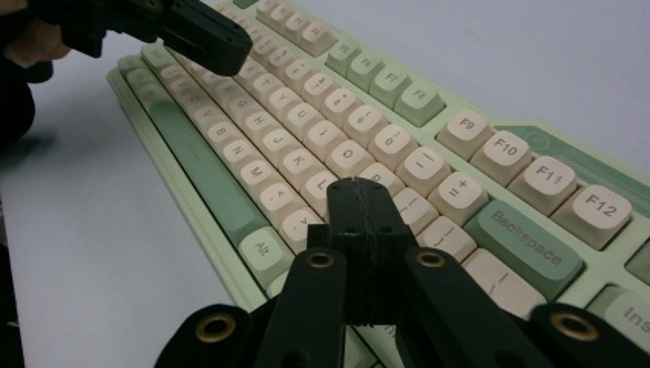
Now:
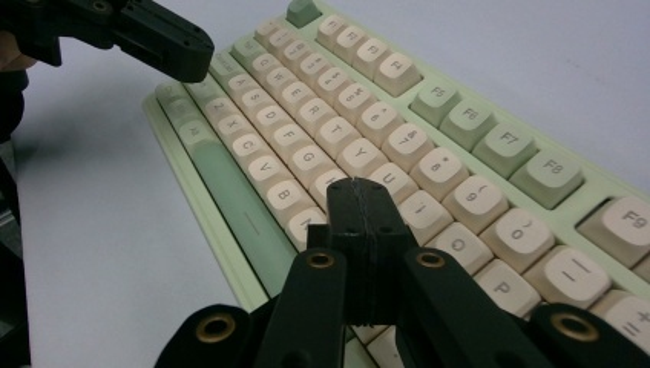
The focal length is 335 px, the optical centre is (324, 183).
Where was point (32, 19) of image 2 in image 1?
moved
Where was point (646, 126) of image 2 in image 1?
[515, 76]
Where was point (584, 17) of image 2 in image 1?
out of view
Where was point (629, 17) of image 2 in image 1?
out of view
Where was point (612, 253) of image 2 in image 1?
[454, 150]
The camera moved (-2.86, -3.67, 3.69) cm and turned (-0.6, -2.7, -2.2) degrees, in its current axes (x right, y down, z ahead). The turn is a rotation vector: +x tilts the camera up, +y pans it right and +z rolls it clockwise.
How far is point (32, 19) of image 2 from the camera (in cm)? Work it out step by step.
Same point in image 1: it moved, so can't triangulate
Depth ≈ 13.6 cm
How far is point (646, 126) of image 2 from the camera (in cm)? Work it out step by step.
Same point in image 1: (515, 76)
Lens distortion: small
With the camera's turn undone = (515, 76) rotated by (0.6, 2.7, 2.2) degrees = (541, 77)
Shift in x = 541 − 646 = -105 px
Pixels from centre = 541 − 324 = 217 px
Depth = (focal length × move right − pixels from centre × move ahead) ÷ shift = (335 × (-2.86) − 217 × 3.69) ÷ (-105) = (-958.1 − 800.73) ÷ (-105) = -1758.83 ÷ (-105) = 16.8 cm
